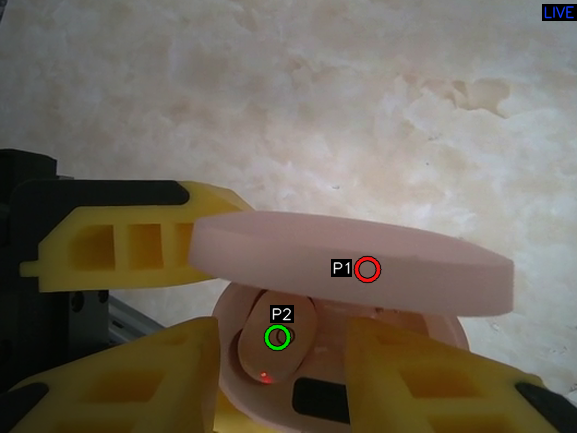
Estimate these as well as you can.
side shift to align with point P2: 0.1 centimeters left.
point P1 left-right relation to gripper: Right.
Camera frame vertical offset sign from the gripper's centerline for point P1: Up.
